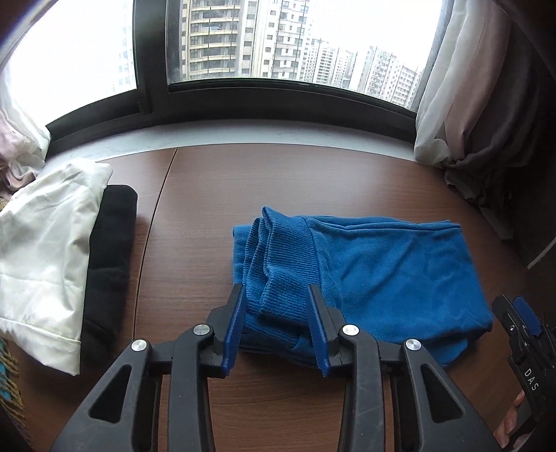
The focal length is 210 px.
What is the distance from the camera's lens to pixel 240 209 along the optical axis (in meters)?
0.261

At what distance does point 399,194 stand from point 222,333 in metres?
0.373

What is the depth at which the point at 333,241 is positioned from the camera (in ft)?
0.606

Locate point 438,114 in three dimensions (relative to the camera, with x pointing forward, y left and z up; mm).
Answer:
(325, -377, 282)

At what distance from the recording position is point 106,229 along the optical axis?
0.164m

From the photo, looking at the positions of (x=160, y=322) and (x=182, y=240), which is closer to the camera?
(x=160, y=322)

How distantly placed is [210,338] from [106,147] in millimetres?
503

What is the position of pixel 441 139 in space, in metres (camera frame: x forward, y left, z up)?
(0.407, -0.456, 0.264)

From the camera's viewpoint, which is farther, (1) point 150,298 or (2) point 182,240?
(2) point 182,240

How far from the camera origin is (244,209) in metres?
0.262

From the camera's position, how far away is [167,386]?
0.135 meters

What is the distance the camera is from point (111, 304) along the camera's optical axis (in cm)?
13.9

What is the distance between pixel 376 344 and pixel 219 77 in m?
0.531

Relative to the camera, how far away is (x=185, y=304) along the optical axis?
0.598 feet

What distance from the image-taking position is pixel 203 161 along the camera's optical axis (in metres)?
0.316

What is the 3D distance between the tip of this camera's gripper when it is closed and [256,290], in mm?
12

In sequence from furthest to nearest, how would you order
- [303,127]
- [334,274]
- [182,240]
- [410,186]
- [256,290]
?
[303,127]
[410,186]
[182,240]
[334,274]
[256,290]

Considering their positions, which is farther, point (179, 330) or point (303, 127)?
point (303, 127)

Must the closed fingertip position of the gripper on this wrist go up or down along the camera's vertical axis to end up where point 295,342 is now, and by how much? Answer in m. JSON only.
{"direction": "down", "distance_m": 0.031}

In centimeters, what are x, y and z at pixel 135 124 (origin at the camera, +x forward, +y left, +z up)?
(36.8, 32.8, 26.1)

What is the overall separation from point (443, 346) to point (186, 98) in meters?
0.586

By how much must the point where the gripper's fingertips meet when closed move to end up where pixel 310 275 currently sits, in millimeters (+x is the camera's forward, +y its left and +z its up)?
(10, -24, 8)

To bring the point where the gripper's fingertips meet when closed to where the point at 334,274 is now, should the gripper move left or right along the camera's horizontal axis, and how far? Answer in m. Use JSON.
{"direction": "right", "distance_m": 0.046}

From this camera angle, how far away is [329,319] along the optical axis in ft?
0.273

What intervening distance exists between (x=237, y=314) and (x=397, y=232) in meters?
0.194

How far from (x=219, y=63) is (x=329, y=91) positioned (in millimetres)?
260

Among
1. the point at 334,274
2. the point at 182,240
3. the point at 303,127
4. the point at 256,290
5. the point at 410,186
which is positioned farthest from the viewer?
the point at 303,127
